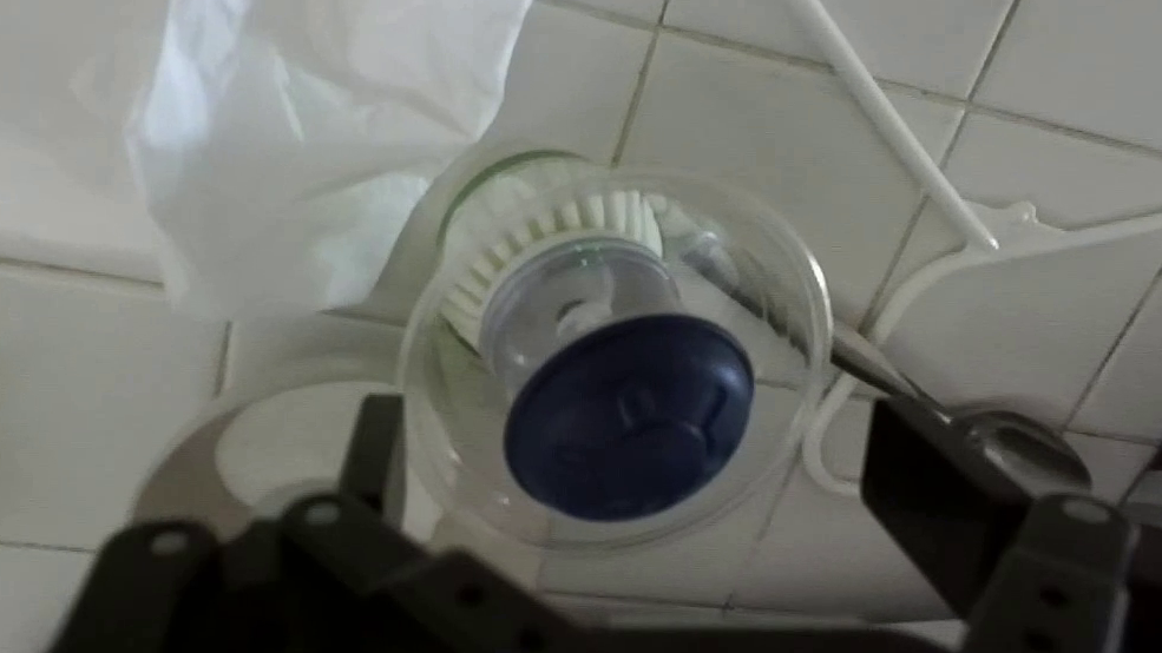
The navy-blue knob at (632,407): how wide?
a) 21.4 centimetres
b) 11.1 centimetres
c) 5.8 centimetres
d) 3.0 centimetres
c) 5.8 centimetres
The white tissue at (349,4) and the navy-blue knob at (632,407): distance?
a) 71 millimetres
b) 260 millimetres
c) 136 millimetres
c) 136 millimetres
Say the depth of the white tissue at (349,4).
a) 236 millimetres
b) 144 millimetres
a) 236 millimetres
